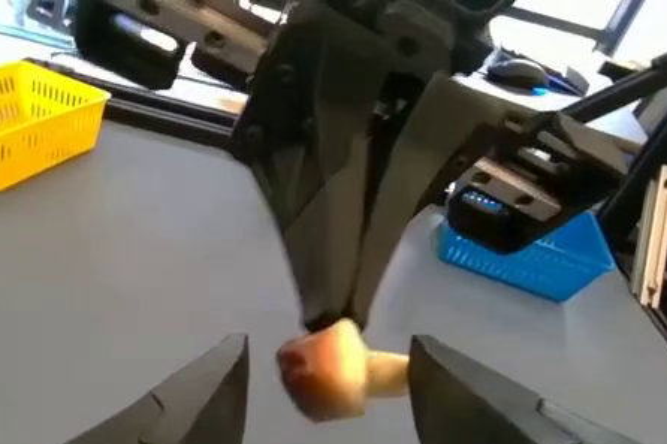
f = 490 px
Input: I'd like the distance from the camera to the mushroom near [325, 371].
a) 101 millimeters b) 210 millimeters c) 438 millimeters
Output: a
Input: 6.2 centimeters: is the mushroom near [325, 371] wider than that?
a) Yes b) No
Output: b
